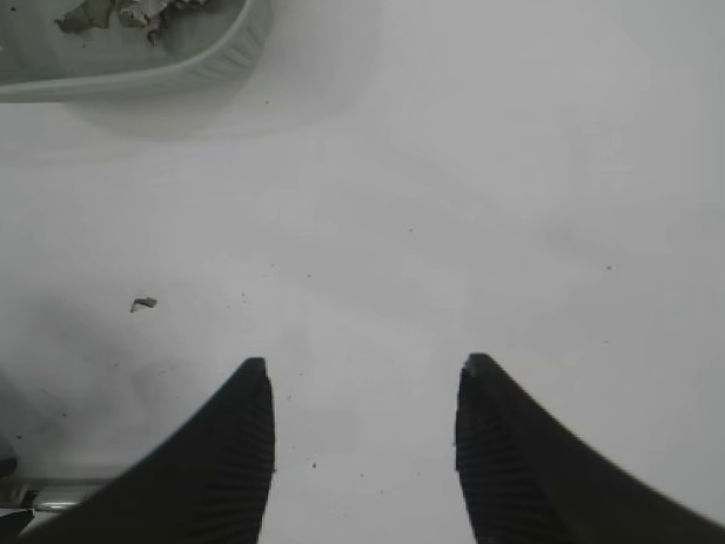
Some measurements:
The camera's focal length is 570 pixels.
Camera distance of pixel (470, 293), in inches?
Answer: 12 inches.
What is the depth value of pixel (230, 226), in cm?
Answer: 29 centimetres.
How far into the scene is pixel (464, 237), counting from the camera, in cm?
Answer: 29 centimetres.
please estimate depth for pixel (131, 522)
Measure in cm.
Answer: 7 centimetres.
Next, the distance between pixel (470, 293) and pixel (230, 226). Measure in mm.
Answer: 125 millimetres.
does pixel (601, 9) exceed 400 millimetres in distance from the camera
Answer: No.
